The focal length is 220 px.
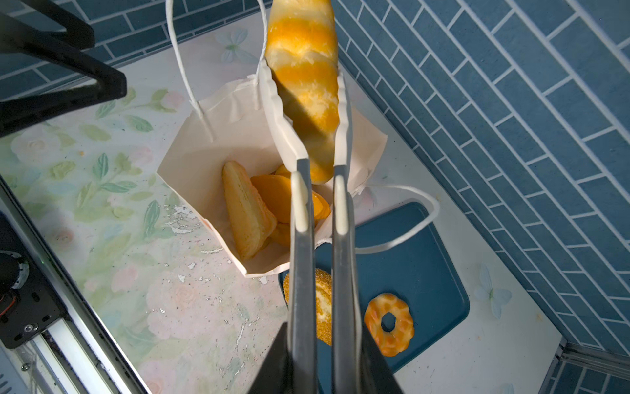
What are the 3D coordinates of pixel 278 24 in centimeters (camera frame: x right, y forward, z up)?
(-2.6, 13.8, 10.6)

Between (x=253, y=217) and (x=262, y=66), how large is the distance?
0.553 feet

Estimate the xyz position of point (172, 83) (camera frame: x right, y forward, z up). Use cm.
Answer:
(-30.8, 46.1, 24.0)

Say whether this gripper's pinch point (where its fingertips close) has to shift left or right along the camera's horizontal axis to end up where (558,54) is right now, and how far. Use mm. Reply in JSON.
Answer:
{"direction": "right", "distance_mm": 344}

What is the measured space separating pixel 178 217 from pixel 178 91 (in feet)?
0.809

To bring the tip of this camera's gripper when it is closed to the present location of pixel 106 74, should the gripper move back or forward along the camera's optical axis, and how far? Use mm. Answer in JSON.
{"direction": "forward", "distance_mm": 34}

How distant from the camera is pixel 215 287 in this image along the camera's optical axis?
41.0 cm

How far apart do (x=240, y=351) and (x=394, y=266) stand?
348mm

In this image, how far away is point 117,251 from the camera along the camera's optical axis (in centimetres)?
38.7

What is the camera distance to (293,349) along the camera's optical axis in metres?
0.070

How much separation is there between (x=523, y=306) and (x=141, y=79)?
1008 mm

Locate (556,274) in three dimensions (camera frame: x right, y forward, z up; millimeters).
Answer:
(543, 509, -145)

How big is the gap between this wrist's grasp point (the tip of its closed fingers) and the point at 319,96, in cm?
11.9

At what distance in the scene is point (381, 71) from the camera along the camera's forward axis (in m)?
0.548

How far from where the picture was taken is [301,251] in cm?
8.3

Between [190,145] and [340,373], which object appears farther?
[190,145]

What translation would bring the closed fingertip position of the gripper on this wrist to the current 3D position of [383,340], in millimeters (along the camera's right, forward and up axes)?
(123, 335, -192)

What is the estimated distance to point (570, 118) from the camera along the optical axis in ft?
1.141

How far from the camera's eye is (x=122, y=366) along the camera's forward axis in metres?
0.359

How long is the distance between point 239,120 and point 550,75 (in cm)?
45.9

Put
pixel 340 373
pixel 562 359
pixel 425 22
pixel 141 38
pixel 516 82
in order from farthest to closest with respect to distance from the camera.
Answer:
pixel 562 359 → pixel 141 38 → pixel 425 22 → pixel 516 82 → pixel 340 373

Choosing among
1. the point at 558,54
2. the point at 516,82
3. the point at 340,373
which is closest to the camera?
the point at 340,373

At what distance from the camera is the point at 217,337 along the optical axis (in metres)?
0.392

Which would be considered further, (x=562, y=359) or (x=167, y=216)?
(x=562, y=359)

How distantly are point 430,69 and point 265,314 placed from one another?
568 millimetres

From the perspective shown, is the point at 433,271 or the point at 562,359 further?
the point at 562,359

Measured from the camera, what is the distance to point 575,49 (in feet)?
1.003
